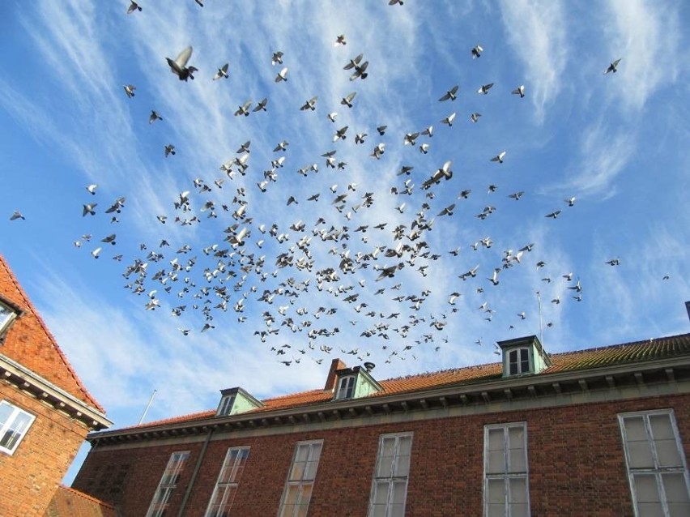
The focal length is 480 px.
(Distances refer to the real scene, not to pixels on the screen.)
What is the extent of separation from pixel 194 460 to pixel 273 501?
600 cm

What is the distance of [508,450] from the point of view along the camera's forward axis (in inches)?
604

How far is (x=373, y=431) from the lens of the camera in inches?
736

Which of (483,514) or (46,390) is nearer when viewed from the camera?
(483,514)

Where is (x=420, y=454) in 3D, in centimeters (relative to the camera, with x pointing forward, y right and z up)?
(1681, 265, -683)

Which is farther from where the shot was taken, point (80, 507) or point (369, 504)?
point (80, 507)

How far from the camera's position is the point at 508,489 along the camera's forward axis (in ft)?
47.6

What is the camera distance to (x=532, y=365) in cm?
1708

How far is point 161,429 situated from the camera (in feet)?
83.2

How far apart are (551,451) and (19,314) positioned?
21.1 metres

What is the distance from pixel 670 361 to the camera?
45.1ft

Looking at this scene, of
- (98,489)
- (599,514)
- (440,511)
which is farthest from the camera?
(98,489)

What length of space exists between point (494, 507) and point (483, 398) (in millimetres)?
3500

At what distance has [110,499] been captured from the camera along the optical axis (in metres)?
24.7

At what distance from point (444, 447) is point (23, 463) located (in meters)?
16.0

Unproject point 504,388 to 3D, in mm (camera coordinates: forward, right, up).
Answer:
(16172, 5375, -4368)

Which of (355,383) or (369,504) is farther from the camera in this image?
(355,383)

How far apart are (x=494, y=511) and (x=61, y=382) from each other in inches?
702

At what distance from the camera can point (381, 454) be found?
17859 mm

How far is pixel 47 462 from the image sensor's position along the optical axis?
1930 cm

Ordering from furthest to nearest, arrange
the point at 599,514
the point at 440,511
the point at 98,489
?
1. the point at 98,489
2. the point at 440,511
3. the point at 599,514

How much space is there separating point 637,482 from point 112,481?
80.5 feet

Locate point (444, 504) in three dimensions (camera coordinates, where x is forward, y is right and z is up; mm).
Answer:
(15125, 3118, -7725)
